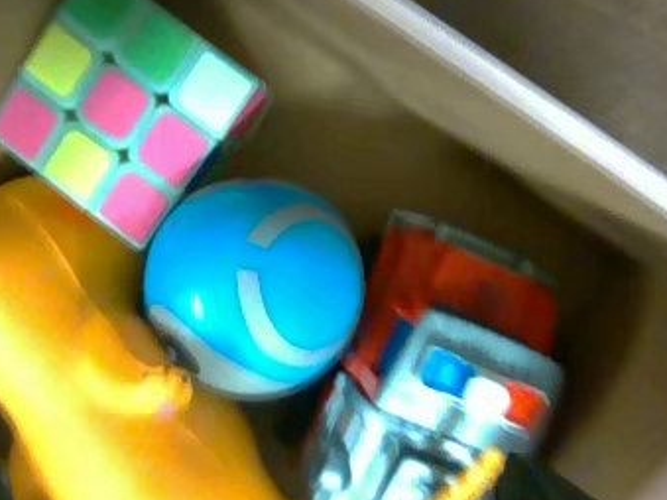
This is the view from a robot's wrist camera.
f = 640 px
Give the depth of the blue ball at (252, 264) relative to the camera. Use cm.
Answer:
15.6cm.
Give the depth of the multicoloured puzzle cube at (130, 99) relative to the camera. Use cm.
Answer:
17.3cm.
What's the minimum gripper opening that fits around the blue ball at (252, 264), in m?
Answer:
0.057m.
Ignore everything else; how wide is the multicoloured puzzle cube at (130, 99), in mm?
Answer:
56mm.
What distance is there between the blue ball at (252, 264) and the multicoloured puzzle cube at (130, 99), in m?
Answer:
0.058m.
